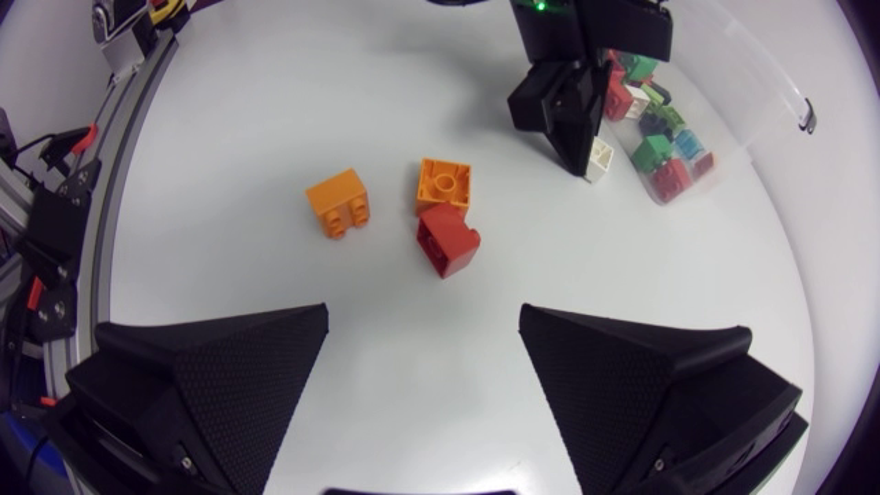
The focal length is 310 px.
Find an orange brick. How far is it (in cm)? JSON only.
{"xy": [337, 197], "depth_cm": 16.9}
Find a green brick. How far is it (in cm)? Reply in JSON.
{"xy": [652, 153], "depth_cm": 22.1}
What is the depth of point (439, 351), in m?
0.168
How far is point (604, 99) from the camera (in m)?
0.218
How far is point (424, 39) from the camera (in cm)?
30.3
